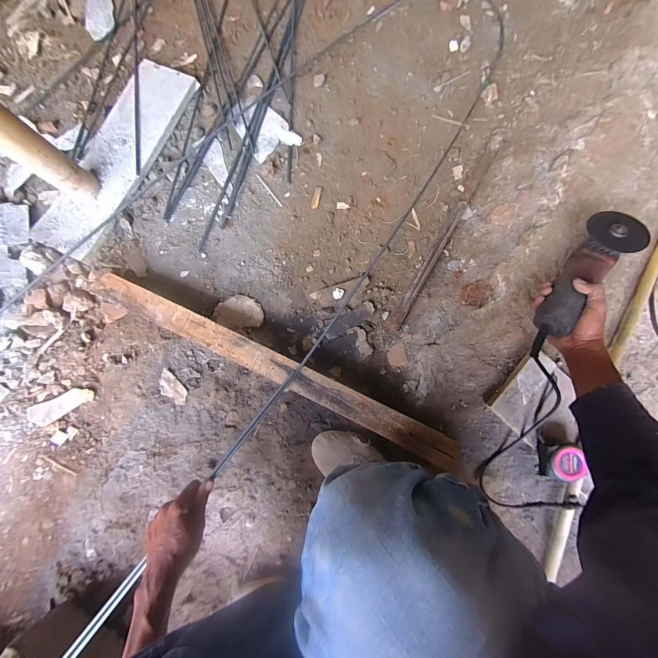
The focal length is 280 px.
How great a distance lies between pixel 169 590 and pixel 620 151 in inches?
46.19

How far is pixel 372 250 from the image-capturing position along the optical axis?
691 mm

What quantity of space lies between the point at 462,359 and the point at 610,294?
354 millimetres

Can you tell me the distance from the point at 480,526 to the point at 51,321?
2.751 ft

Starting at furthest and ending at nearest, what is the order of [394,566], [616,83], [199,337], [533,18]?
[533,18] > [616,83] > [199,337] > [394,566]

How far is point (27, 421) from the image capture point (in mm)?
591

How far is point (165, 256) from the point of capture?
26.61 inches

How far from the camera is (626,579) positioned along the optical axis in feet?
0.615

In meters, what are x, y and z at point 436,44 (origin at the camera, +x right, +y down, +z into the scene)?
(0.281, -0.744, 0.742)

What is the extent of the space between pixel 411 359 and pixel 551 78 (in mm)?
787

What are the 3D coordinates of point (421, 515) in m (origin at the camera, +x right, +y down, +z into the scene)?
(0.058, 0.118, 0.179)

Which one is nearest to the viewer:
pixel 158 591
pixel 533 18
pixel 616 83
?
pixel 158 591

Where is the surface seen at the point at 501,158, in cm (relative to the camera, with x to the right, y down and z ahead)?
(41.6, -40.9, 68.4)

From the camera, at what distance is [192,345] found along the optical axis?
25.17 inches

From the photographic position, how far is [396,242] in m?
0.693

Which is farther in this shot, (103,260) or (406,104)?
(406,104)

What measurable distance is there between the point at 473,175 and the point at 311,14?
61.7cm

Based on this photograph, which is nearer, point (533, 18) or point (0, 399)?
point (0, 399)

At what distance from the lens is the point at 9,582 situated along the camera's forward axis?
54.3cm

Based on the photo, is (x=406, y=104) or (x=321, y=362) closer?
(x=321, y=362)

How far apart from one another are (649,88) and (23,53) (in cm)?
152.2

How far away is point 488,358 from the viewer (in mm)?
575

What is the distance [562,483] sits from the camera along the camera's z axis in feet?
1.852
